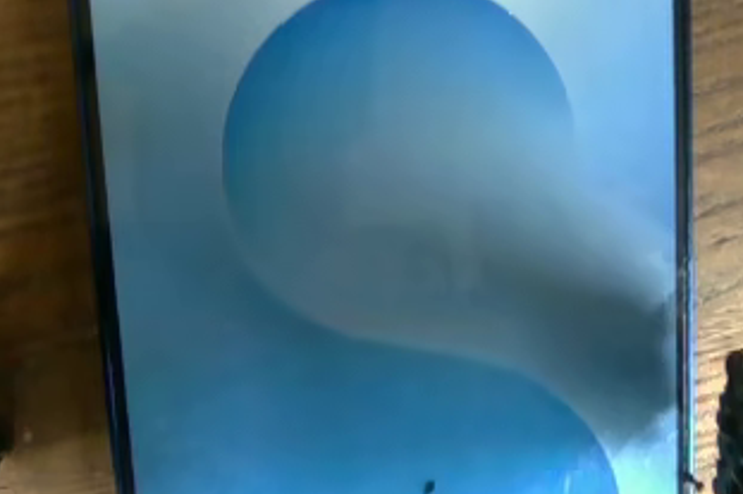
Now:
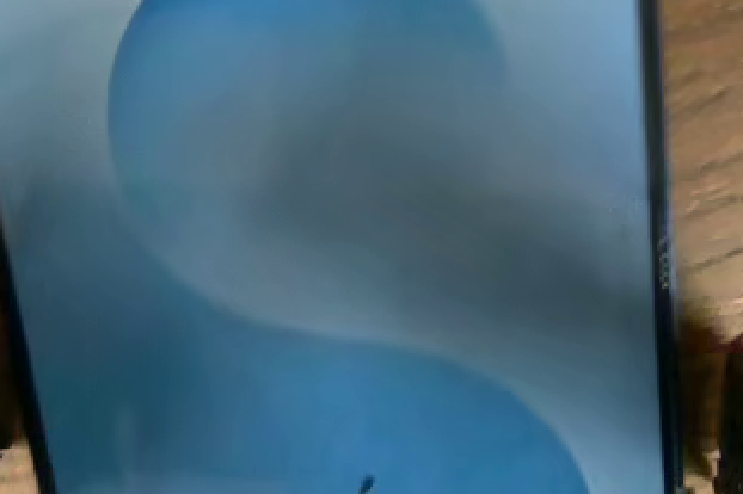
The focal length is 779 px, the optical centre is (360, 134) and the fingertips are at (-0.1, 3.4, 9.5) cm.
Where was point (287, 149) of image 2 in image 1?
[389, 181]
